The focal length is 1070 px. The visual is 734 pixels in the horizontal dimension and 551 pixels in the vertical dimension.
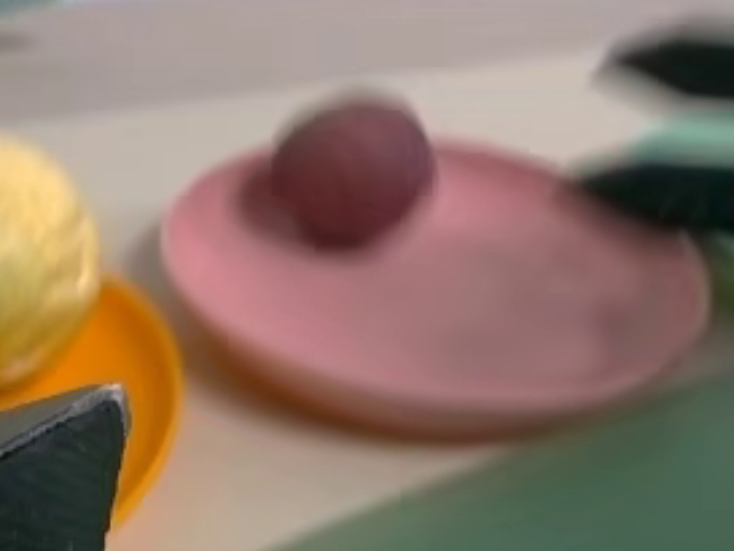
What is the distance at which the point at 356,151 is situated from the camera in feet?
1.296

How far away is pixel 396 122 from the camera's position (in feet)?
1.330

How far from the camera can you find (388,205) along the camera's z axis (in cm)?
40.4

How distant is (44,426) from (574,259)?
0.355 metres

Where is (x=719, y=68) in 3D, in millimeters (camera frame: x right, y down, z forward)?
(116, -68, 351)

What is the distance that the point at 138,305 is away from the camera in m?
0.341

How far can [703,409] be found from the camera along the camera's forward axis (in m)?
0.345

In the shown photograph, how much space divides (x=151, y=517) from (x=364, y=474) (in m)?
0.060

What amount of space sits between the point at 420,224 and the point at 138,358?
152 millimetres

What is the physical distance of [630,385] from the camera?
1.087ft

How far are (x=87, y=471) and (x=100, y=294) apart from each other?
0.870 feet

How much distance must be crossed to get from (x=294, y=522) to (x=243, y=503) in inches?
0.60

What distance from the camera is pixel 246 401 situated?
32.6cm

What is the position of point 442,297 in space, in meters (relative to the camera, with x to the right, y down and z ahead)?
(0.028, 0.008, 0.393)

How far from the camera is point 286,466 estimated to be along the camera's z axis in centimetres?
30.1

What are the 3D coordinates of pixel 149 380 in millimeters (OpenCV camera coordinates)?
(-64, 31, 318)

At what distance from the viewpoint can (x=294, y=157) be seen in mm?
402
